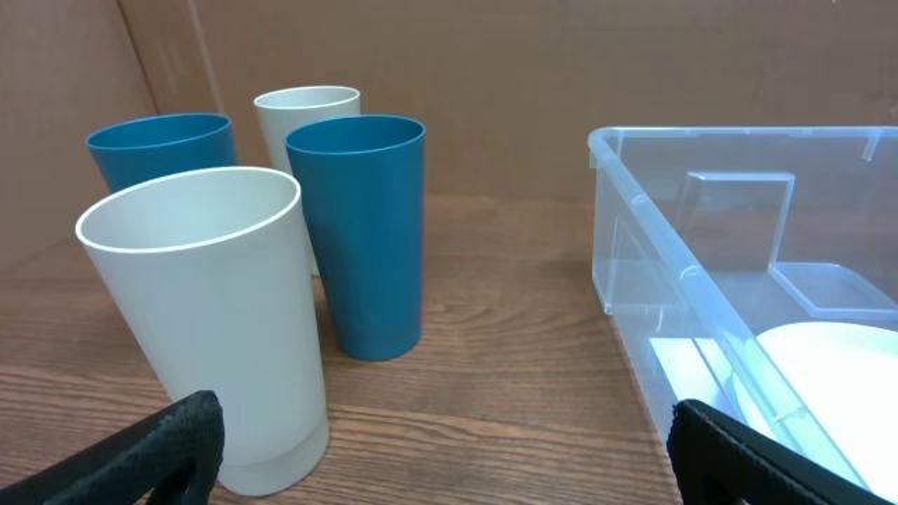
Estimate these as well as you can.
Q1. If the image centre were the origin and the x-axis pointed right, would the white cup @ x=163, y=225's x value be negative or positive?
A1. Negative.

Q2. Which side of the image centre is crowded by the white cup @ x=163, y=225, left or right?
A2. Left.

